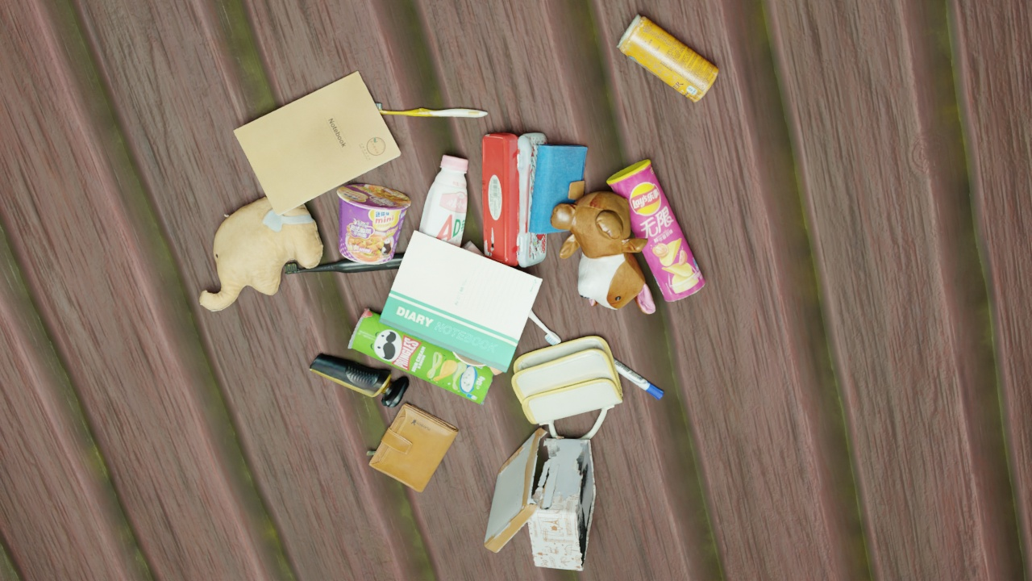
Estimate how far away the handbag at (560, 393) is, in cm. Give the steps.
Edge pixels: (511, 385), (621, 385)
True size parallel to the image plane ≈ 17.9 cm
Size in pixels = 621 - 511 = 110 px
Focal length ≈ 740 px
Distance from the camera = focal length · true size / size in pixels = 740 · 17.9 / 110 = 120.4 cm
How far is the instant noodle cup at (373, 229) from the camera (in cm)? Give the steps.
Edge pixels: (373, 184), (373, 264)
True size parallel to the image plane ≈ 12.3 cm
Size in pixels = 264 - 184 = 80 px
Distance from the camera = focal length · true size / size in pixels = 740 · 12.3 / 80 = 113.8 cm
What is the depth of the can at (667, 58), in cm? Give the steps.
Edge pixels: (626, 29), (709, 87)
True size parallel to the image plane ≈ 14.9 cm
Size in pixels = √((709 - 626)² + (87 - 29)²) = 101 px
Distance from the camera = focal length · true size / size in pixels = 740 · 14.9 / 101 = 109.2 cm
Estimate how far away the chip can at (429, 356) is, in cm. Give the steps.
Edge pixels: (354, 327), (491, 385)
True size parallel to the image plane ≈ 23.9 cm
Size in pixels = √((491 - 354)² + (385 - 327)²) = 149 px
Distance from the camera = focal length · true size / size in pixels = 740 · 23.9 / 149 = 118.7 cm
